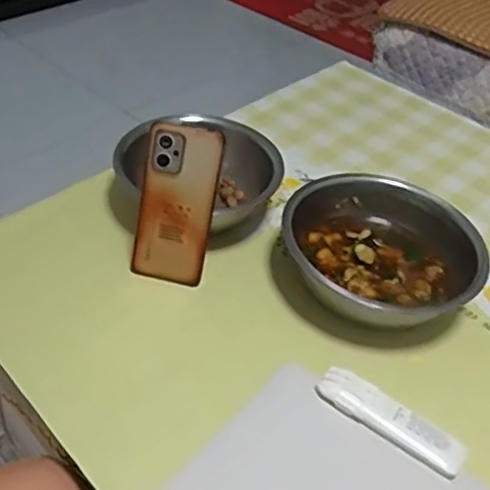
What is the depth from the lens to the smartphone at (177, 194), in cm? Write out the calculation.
Edges: (190, 126), (163, 280)
True size across the line of sight ≈ 16.1 cm
Apparent size = sqrt((190 - 163)^2 + (280 - 126)^2) = 156 px
Focal length ≈ 610 px
Distance from the camera = focal length * true size / apparent size = 610 * 16.1 / 156 = 63.0 cm
